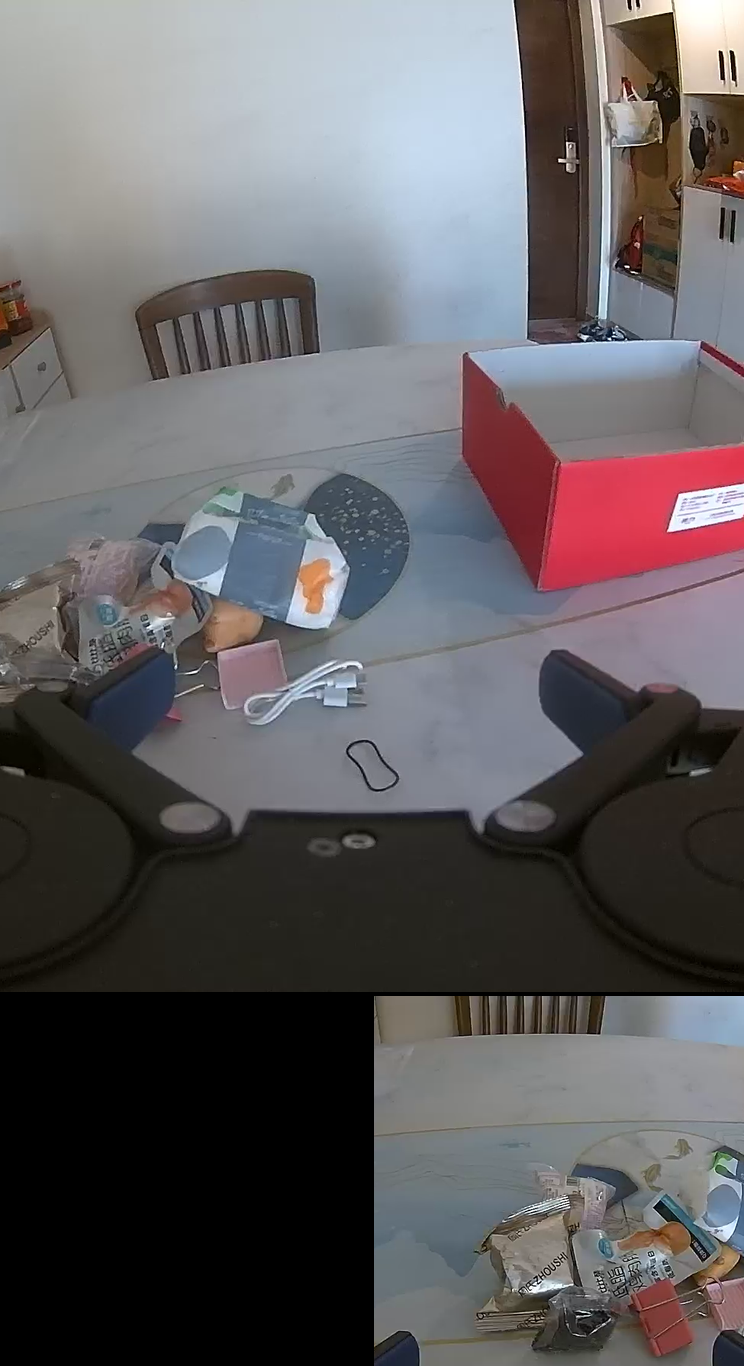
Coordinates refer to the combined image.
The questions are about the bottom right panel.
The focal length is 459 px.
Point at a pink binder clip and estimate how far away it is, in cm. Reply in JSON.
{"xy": [660, 1314], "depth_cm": 32.5}
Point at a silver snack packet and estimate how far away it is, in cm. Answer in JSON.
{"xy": [532, 1256], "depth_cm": 32.6}
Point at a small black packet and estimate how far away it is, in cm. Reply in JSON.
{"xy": [578, 1321], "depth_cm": 29.9}
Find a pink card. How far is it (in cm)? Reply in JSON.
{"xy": [740, 1306], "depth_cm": 35.7}
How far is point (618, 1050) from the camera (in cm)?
73.1
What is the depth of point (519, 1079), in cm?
63.2
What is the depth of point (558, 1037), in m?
0.761
